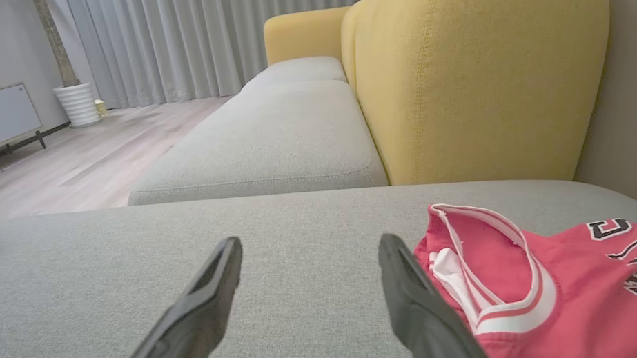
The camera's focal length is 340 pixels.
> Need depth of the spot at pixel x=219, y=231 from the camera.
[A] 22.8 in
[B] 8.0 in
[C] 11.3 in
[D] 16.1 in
[D] 16.1 in
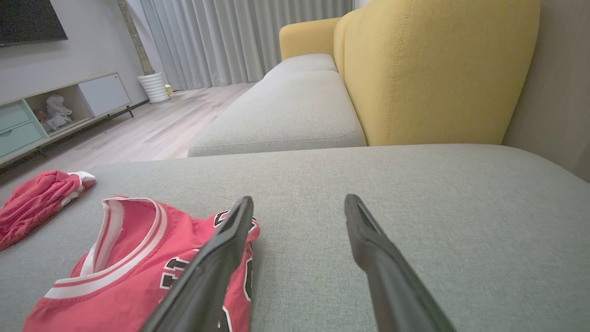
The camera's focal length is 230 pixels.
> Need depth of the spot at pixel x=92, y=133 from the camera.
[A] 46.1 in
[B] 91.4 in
[B] 91.4 in
